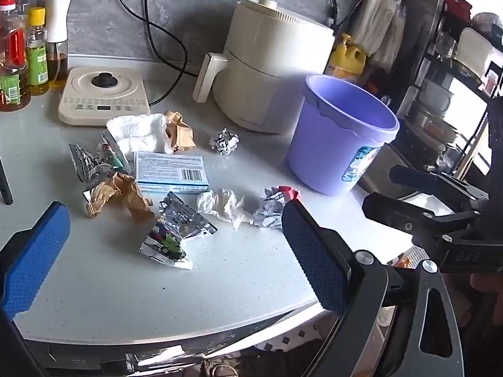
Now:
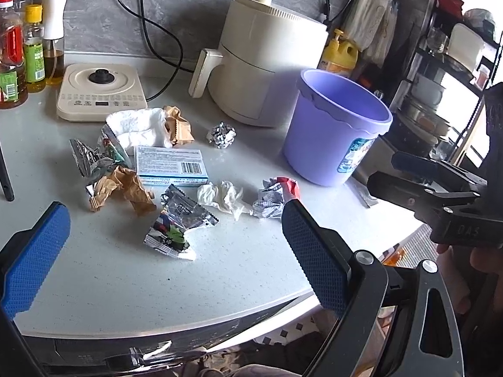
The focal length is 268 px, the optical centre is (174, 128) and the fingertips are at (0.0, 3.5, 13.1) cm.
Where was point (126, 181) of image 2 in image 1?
[125, 187]
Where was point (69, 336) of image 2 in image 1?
[62, 341]
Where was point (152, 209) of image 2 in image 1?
[150, 216]
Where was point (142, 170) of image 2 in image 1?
[142, 176]
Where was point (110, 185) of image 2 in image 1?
[108, 192]
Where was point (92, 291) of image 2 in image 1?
[87, 298]
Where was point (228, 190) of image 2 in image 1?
[228, 198]
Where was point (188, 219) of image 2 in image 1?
[186, 228]
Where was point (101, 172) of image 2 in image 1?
[100, 178]
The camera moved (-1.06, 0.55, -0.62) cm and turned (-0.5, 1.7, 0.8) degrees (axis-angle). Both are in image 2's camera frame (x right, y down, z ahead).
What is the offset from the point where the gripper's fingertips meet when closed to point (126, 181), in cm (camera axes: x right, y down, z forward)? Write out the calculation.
Match in image 1: (125, 187)
Lens distortion: small
With the camera's turn undone = (125, 187) rotated by (0.5, -1.7, -0.8) degrees = (118, 186)
Disparity in x = 118 - 126 = -8 px, too small to triangulate
Estimated depth: about 34.6 cm
Right of the camera = (x - centre x) * depth / focal length = (126 - 174) * 34.6 / 268 = -6.2 cm
Down from the camera = (y - centre y) * depth / focal length = (181 - 128) * 34.6 / 268 = 6.8 cm
Offset = (right, down, depth) - fingertips = (-6.2, 6.8, 34.6) - (0.0, 3.5, 13.1) = (-6.2, 3.3, 21.5) cm
If I closed now, would that point be between the fingertips? no
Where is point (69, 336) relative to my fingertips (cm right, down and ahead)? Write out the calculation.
Match in image 1: (62, 341)
Lens distortion: too large to triangulate
Estimated depth: about 18.8 cm
Right of the camera: about -10.3 cm
Down from the camera: about 20.3 cm
Offset = (right, down, depth) - fingertips = (-10.3, 20.3, 18.8) - (0.0, 3.5, 13.1) = (-10.3, 16.8, 5.7) cm
If I closed now, would that point be between the fingertips? no
